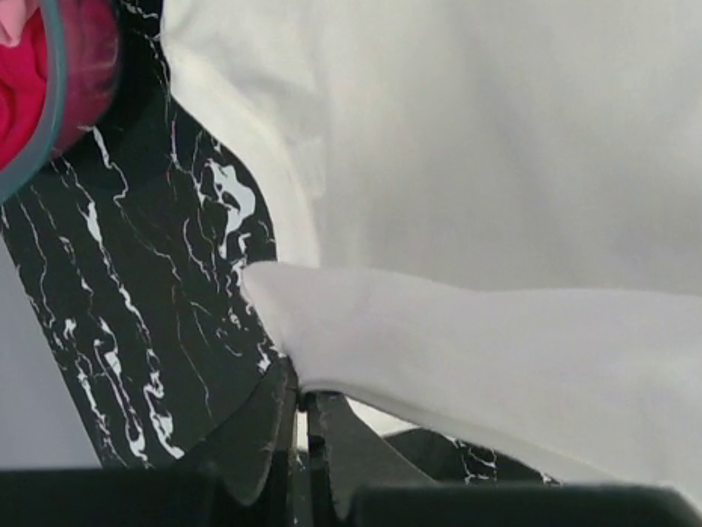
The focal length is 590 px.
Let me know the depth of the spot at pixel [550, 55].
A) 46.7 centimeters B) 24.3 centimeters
B

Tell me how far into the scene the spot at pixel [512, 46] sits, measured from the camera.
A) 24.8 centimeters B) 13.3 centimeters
A

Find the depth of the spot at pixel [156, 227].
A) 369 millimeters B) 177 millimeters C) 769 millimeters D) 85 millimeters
A

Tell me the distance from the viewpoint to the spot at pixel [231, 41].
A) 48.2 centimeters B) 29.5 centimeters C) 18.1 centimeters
B

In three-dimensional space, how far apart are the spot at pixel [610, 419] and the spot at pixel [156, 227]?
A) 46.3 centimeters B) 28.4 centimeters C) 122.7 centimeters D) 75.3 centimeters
B

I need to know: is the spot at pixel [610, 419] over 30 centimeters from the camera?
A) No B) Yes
A

